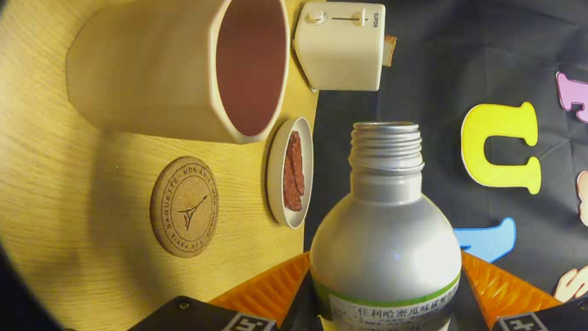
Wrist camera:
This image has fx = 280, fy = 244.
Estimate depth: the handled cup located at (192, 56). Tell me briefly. Roughly 3.1 inches.
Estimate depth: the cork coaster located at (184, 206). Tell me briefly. Roughly 8.3 inches.
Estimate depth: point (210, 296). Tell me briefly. Roughly 9.4 inches.
